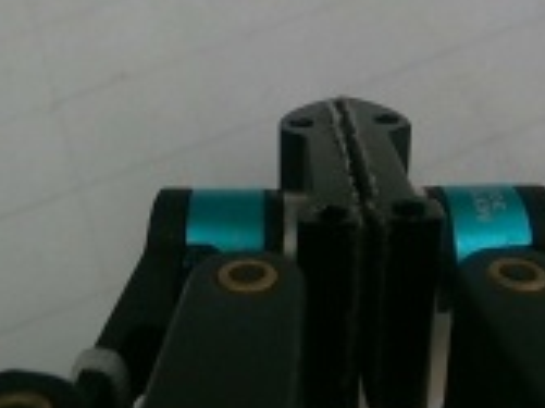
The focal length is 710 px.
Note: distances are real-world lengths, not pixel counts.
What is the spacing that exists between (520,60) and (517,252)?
0.070 m

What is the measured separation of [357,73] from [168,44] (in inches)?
1.48

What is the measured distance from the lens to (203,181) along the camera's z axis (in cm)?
12.5

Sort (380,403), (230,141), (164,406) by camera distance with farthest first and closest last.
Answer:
(230,141) → (380,403) → (164,406)

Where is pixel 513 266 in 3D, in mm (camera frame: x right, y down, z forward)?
(24, 6, 71)

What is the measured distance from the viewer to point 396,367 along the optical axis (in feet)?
0.255

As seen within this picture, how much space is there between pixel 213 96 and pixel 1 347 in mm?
56

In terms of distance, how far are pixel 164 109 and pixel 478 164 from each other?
0.188ft

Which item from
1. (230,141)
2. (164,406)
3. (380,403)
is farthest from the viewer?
(230,141)

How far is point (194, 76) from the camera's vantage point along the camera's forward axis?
13.4cm

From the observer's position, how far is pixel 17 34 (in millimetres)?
141

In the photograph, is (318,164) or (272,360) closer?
(272,360)

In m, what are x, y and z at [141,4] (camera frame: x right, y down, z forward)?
(-0.027, -0.041, 0.142)

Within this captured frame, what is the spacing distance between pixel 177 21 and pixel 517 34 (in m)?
0.066

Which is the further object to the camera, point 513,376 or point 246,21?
point 246,21

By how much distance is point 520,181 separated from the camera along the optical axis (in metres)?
0.121

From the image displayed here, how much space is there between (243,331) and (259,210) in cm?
2.3

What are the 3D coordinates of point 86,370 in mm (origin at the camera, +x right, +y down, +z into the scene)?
(-17, 15, 68)

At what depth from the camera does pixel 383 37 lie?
13.5 centimetres

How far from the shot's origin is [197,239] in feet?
0.266

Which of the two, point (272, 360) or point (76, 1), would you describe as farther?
point (76, 1)

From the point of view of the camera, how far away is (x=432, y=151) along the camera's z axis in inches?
4.90

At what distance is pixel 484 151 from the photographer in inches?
4.87
